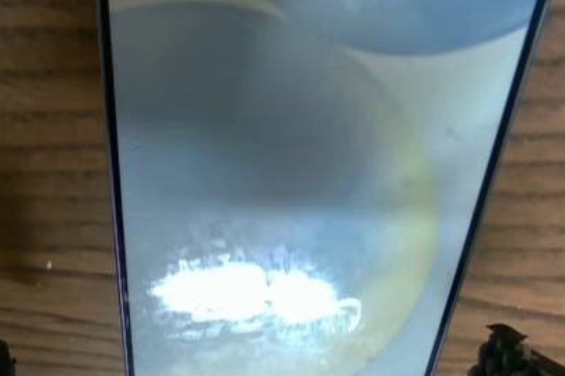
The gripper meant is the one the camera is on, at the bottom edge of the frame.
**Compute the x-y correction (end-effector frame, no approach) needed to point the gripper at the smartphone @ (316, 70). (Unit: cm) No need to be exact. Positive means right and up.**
2, 6

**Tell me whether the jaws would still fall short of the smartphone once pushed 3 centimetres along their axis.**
no

